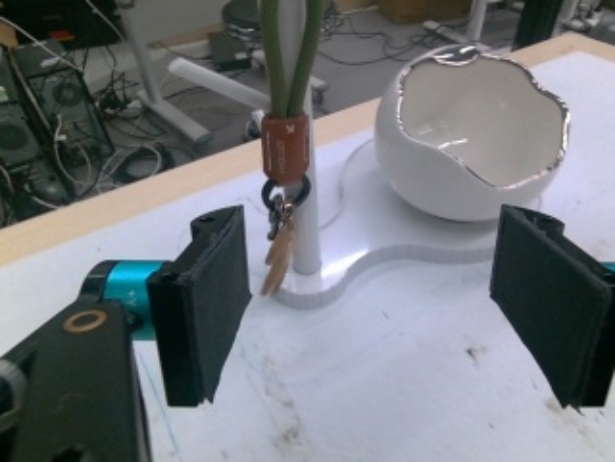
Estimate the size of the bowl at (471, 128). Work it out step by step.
Physical size: about 12.4 cm
Edges: (381, 105), (559, 167)
Apparent size = sqrt((559 - 381)^2 + (167 - 105)^2) = 188 px
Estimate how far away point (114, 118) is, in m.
1.684
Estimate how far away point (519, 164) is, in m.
0.321
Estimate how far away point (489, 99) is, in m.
0.339
